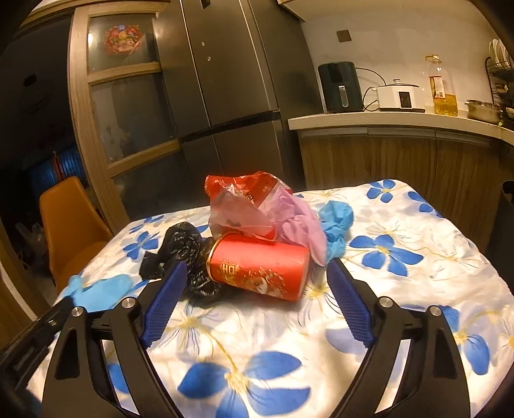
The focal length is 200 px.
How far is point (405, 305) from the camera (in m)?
0.13
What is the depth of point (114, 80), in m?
0.77
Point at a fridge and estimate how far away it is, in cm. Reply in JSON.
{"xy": [238, 70], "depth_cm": 68.4}
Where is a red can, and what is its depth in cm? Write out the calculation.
Pixel: (265, 267)
Edge pixels: (210, 253), (306, 276)
Span in the image = sqrt((306 - 210)^2 + (276 - 253)^2) = 99 px
Actual span ≈ 8.7 cm
Depth = focal length * actual span / span in the image = 200 * 8.7 / 99 = 17.6 cm
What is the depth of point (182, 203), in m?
1.32
